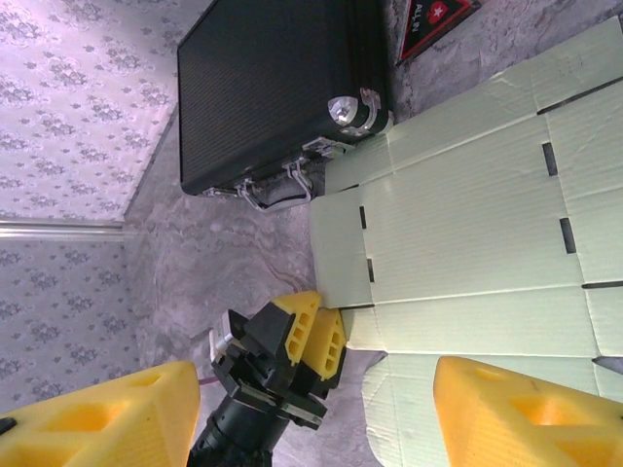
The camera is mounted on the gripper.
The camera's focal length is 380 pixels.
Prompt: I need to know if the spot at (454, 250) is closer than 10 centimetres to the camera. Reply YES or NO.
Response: NO

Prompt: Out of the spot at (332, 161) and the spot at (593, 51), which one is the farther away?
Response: The spot at (332, 161)

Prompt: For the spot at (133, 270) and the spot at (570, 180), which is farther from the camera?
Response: The spot at (133, 270)

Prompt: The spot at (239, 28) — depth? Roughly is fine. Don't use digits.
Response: Thirty-seven centimetres

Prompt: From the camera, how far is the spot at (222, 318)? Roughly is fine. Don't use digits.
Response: Thirty-eight centimetres

